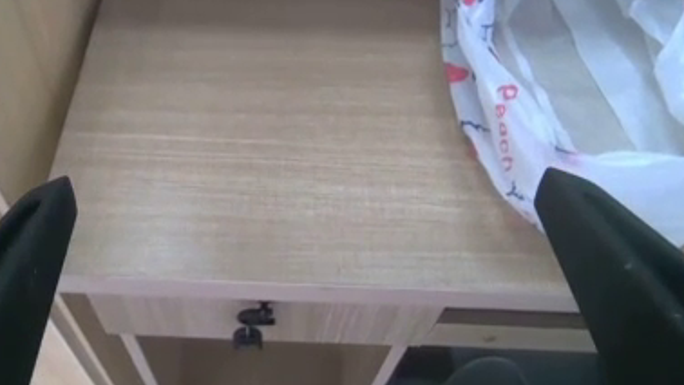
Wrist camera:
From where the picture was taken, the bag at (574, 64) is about 59.3 cm away.
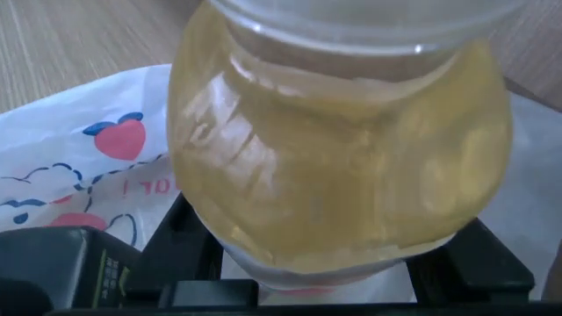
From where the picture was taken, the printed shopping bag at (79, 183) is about 15.3 cm away.
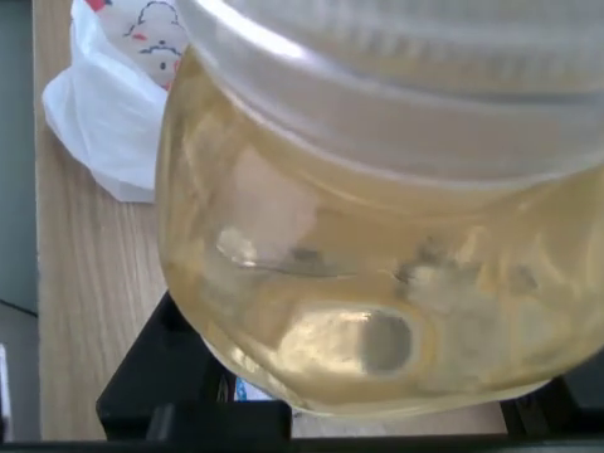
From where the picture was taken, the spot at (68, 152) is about 32.5 cm away.
